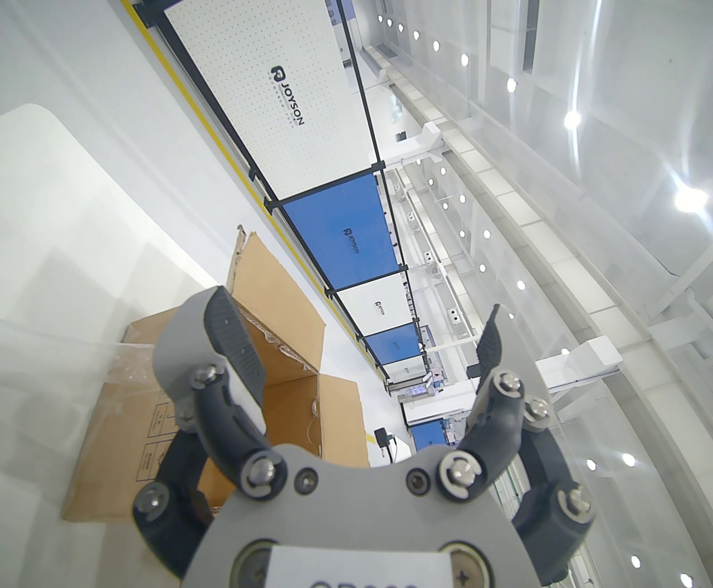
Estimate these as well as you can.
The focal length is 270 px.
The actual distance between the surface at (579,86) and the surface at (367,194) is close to 3.70 metres.
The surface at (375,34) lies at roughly 7.18 metres from the camera.
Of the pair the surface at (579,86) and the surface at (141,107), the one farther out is the surface at (579,86).
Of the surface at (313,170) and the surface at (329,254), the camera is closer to the surface at (313,170).
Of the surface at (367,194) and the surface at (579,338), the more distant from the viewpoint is the surface at (579,338).
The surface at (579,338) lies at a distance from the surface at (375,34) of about 9.27 metres.
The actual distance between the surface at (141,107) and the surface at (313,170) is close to 1.25 metres.
